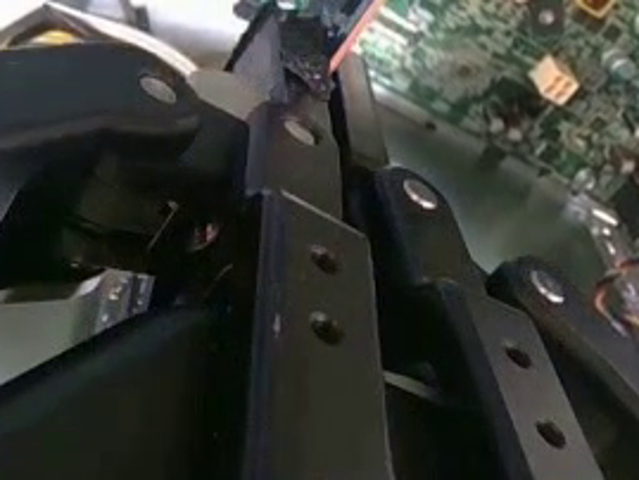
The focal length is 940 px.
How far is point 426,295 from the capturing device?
4.06 inches

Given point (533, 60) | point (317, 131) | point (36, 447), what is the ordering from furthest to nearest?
point (533, 60)
point (317, 131)
point (36, 447)

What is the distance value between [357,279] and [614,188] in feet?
0.93

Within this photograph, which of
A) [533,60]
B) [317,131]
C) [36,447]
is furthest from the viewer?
[533,60]

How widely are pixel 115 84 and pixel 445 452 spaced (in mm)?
54

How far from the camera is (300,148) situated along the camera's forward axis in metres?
0.12

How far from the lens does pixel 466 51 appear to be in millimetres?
316

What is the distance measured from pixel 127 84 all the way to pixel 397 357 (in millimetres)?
44

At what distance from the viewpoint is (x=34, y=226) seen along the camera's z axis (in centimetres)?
10.4

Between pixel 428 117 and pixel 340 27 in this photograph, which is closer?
pixel 340 27

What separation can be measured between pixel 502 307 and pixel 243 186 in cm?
3.2

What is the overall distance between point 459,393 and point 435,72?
241 millimetres

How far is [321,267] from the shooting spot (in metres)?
0.10

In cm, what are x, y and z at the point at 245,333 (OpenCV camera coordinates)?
(-0.6, 0.8, 8.2)

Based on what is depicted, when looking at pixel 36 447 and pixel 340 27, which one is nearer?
pixel 36 447

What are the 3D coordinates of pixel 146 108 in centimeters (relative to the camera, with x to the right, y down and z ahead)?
(-2.0, -1.5, 10.6)

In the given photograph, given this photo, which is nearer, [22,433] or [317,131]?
[22,433]

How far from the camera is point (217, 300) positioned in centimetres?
9.4

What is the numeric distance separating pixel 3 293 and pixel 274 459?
0.05 m

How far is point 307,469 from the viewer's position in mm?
69

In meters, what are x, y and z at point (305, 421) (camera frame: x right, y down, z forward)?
(-0.001, 0.013, 0.073)

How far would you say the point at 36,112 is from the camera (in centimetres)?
9.3

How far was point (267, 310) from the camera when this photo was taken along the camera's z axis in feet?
0.27
